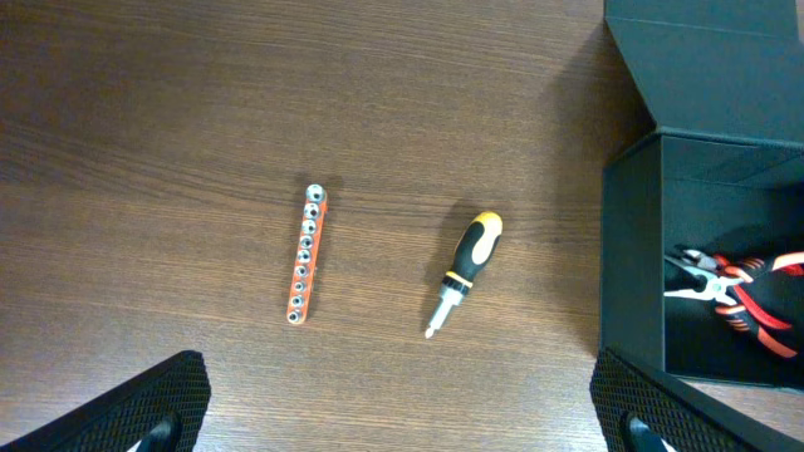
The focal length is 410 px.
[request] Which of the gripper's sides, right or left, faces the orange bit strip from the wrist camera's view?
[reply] left
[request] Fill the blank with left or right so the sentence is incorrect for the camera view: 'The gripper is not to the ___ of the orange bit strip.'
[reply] right
